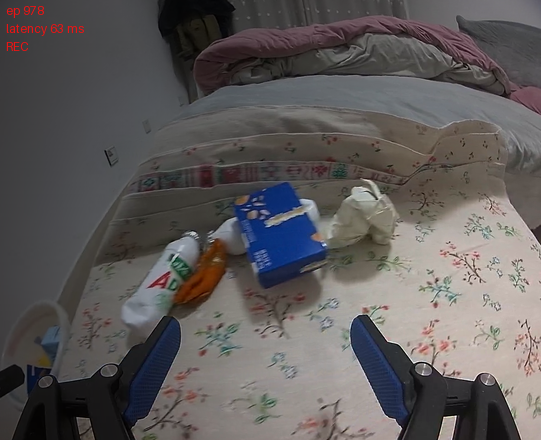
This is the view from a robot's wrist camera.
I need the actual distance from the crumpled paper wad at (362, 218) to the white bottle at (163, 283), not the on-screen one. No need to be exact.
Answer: That's roughly 181 mm.
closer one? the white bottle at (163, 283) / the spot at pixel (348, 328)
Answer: Looks like the spot at pixel (348, 328).
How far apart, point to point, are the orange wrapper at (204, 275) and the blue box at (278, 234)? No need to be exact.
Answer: Approximately 82 mm.
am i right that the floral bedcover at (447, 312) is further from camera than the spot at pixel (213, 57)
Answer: No
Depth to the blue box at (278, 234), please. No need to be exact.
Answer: 202 mm from the camera.
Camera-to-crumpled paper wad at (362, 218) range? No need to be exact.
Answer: Approximately 201 mm.
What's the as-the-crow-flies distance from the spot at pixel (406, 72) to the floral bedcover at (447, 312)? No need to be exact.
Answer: It comes to 1094 mm.
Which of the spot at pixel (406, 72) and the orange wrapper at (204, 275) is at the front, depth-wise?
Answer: The orange wrapper at (204, 275) is the nearer one.
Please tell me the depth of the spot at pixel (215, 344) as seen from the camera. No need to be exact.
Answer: That's 181 mm.
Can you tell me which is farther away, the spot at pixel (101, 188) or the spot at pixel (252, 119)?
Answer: the spot at pixel (101, 188)
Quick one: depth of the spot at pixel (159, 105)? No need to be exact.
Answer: Maybe 1650 mm.
